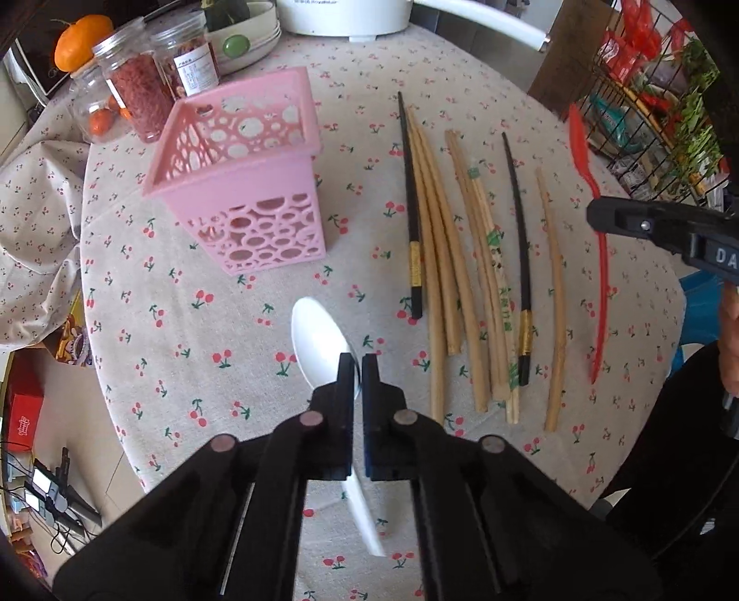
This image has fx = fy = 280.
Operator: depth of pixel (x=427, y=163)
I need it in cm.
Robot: 21.3 centimetres
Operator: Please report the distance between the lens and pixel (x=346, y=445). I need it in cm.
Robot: 7.3 centimetres
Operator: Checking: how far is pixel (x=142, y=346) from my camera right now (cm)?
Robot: 16.1 centimetres
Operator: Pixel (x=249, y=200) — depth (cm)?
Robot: 11.4 centimetres
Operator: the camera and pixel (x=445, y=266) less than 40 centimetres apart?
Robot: yep
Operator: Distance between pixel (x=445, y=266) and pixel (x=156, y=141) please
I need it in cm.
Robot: 32.1 centimetres
